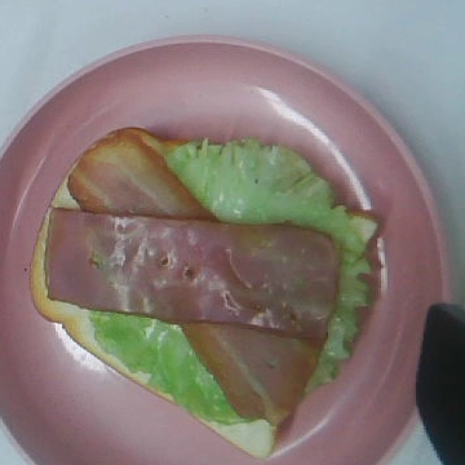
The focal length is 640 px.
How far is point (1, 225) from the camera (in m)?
0.294
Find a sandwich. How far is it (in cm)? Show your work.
Pixel: (203, 264)
Edge pixels: (68, 175), (350, 352)
Size in pixels = √((350 - 68)² + (352 - 175)²) = 333 px
True size ≈ 13.7 cm
Depth = focal length × true size / size in pixels = 640 × 13.7 / 333 = 26.3 cm
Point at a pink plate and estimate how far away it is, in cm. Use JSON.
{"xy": [123, 450], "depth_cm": 28.6}
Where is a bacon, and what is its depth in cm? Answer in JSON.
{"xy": [264, 386], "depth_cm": 25.5}
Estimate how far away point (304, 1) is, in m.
0.294
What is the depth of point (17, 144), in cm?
28.7
